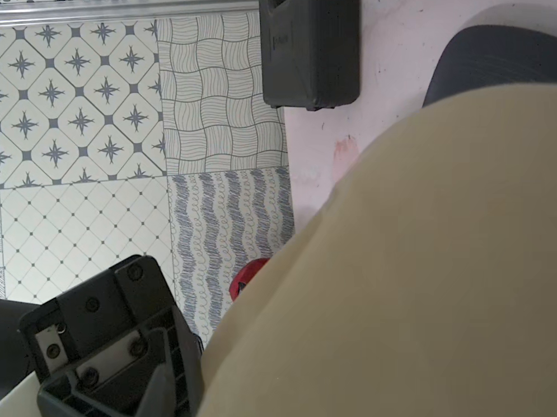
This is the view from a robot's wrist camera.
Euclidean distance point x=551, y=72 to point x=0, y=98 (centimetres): 81.6
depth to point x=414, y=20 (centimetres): 40.1
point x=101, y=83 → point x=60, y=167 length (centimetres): 18.2
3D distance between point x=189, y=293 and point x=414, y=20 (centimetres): 60.6
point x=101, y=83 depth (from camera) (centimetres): 70.0
